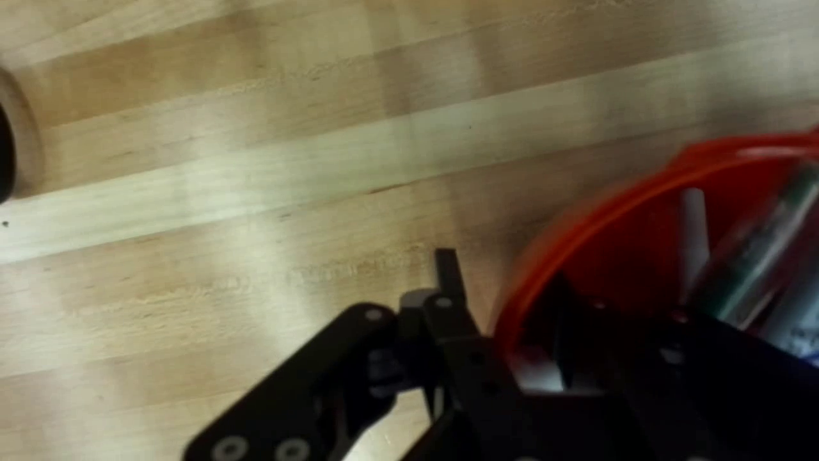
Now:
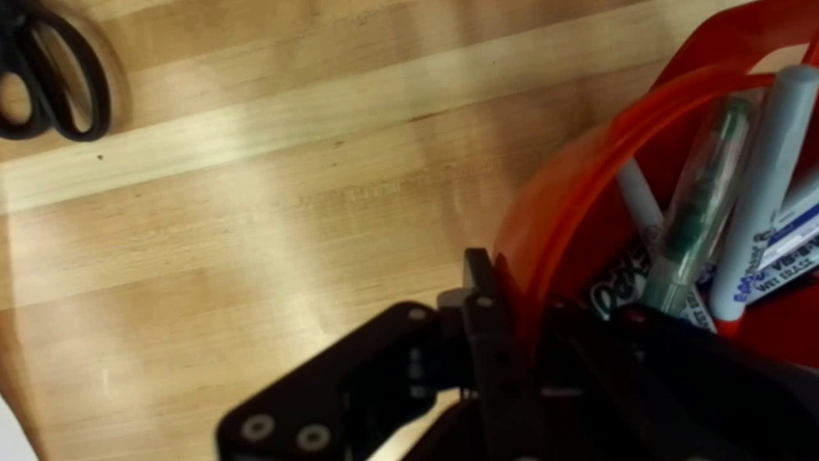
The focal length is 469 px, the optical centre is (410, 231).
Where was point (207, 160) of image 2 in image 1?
[129, 231]
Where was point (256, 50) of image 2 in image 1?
[189, 106]
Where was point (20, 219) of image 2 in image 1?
out of view
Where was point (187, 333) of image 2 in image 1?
[98, 435]
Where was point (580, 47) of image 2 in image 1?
[574, 111]
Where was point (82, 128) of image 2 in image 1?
out of view
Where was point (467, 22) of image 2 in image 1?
[438, 79]
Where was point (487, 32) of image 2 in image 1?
[461, 92]
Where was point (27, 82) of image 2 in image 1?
out of view
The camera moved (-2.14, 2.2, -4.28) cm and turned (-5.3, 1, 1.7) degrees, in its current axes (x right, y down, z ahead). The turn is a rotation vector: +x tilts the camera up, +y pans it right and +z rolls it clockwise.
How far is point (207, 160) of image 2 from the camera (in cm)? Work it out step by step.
Same point in image 1: (129, 231)
Lens distortion: small
With the camera's turn undone = (129, 231) rotated by (5.3, -1, -1.7) degrees = (116, 196)
Parallax in x = 116 - 207 = -91 px
Pixels from centre = 116 - 410 = -294 px
Depth = (focal length × move right - pixels from centre × move ahead) / parallax = (469 × (-2.14) - (-294) × (-4.28)) / (-91) = (-1003.66 - 1258.32) / (-91) = -2261.98 / (-91) = 24.9 cm
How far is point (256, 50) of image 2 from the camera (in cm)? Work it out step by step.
Same point in image 1: (189, 106)
Lens distortion: small
With the camera's turn undone = (189, 106) rotated by (5.3, -1, -1.7) degrees = (168, 64)
Parallax in x = 168 - 256 = -88 px
Pixels from centre = 168 - 410 = -242 px
Depth = (focal length × move right - pixels from centre × move ahead) / parallax = (469 × (-2.14) - (-242) × (-4.28)) / (-88) = (-1003.66 - 1035.76) / (-88) = -2039.42 / (-88) = 23.2 cm
